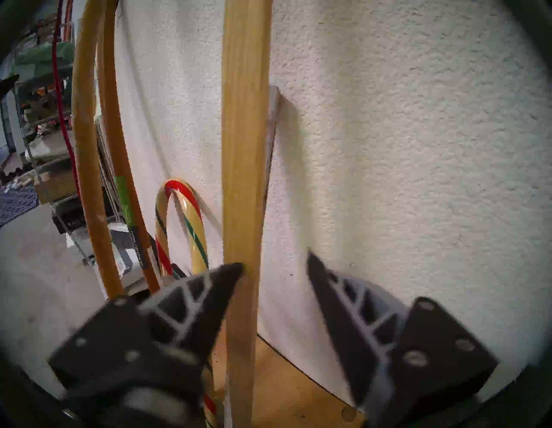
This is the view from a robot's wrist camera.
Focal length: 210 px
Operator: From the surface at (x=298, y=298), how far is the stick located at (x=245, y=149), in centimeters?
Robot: 21.6 cm
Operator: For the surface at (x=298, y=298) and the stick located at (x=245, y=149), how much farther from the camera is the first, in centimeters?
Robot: 15.7 cm
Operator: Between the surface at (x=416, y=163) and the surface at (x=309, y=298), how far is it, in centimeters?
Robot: 18.8 cm
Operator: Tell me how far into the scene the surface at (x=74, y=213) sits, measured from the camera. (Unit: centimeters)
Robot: 81.7 cm
